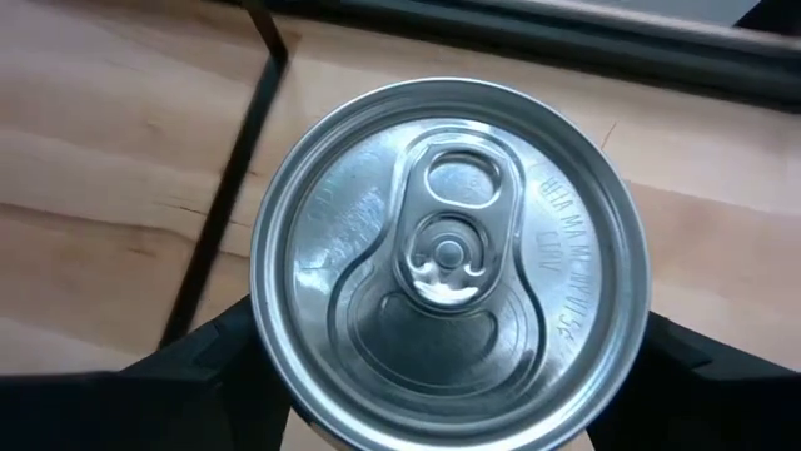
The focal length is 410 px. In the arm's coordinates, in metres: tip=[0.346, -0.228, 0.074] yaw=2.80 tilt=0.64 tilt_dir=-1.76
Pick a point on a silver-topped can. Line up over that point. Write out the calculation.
Silver-topped can: pixel (451, 257)
Where the gripper would land: (437, 290)
Offset right in the picture ≈ 0.003 m
Offset up in the picture ≈ -0.001 m
Picture right, in the arm's axes = (cos(yaw), sin(yaw)) = (cos(2.80), sin(2.80)) = (-0.942, 0.335)
Picture up, in the arm's axes = (-sin(yaw), cos(yaw)) = (-0.335, -0.942)
Move = offset right · picture right + offset up · picture up = 0.003 · (-0.942, 0.335) + (-0.001) · (-0.335, -0.942) = (-0.002, 0.002) m
Goal = tip + move = (0.346, -0.228) + (-0.002, 0.002) = (0.344, -0.226) m
Length of the move = √((-0.002)² + 0.002²) = 0.003 m
Lined up before moving (within 0.02 m)? 0.003 < 0.02, so yes
